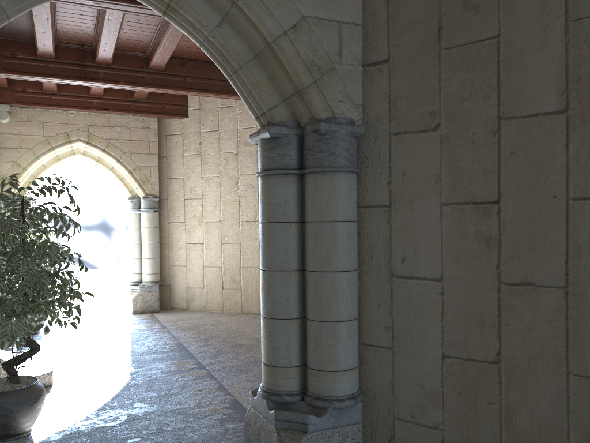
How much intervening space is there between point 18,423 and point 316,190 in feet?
7.52

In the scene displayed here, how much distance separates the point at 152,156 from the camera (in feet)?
25.1

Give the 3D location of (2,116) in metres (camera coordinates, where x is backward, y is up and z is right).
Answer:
(-6.72, 1.69, -3.85)

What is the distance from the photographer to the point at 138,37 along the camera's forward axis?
553 cm

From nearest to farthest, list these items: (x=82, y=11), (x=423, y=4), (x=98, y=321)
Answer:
(x=423, y=4), (x=82, y=11), (x=98, y=321)

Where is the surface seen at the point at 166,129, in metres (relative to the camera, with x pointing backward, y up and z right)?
(-7.87, 1.78, -1.98)

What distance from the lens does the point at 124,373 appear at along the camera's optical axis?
448 centimetres

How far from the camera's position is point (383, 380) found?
2.48m

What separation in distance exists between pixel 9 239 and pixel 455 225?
244 centimetres

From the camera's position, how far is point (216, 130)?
757cm

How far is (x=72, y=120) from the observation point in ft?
23.6

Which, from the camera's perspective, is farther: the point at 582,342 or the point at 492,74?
the point at 492,74

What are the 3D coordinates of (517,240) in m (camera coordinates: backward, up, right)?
(-2.08, 0.02, 0.91)

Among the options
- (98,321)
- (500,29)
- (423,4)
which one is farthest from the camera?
(98,321)

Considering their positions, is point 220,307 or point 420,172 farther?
point 220,307

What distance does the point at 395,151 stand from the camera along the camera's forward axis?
7.87ft

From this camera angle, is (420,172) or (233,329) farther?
(233,329)

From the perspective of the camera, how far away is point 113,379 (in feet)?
14.1

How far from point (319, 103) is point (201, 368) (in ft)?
9.99

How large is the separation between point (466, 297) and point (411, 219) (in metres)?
0.43

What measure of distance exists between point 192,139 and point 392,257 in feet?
19.4

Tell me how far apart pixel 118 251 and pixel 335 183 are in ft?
25.4

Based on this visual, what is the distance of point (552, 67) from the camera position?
1982mm
